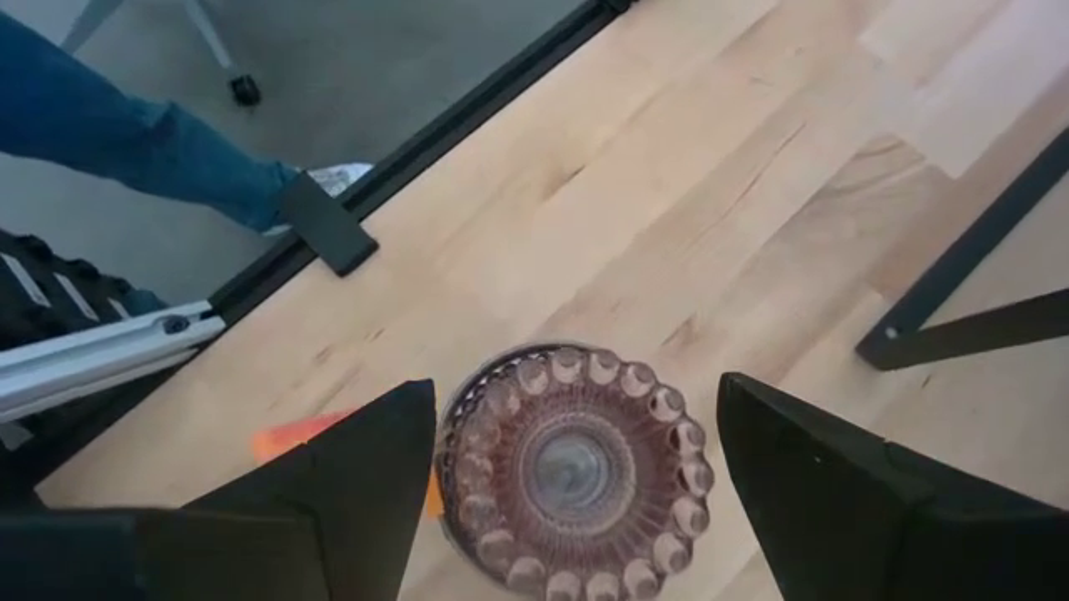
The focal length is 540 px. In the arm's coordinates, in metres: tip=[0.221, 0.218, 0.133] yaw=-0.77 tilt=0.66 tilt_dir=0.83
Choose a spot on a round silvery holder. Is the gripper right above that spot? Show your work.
Round silvery holder: pixel (573, 469)
Where the gripper would land: (580, 397)
Gap right in the picture ≈ -0.003 m
Gap up in the picture ≈ -0.014 m
Picture right, in the arm's axes = (cos(yaw), sin(yaw)) = (cos(-0.77), sin(-0.77)) = (0.718, -0.696)
Picture up, in the arm's axes = (-sin(yaw), cos(yaw)) = (0.696, 0.718)
Move = gap right × picture right + gap up × picture up = -0.003 × (0.718, -0.696) + (-0.014) × (0.696, 0.718) = (-0.012, -0.008) m
Goal = tip + move = (0.221, 0.218) + (-0.012, -0.008) = (0.209, 0.210) m
Length of the move = √((-0.012)² + (-0.008)²) = 0.014 m
Lined up (within 0.02 m)? 0.014 < 0.02, so yes
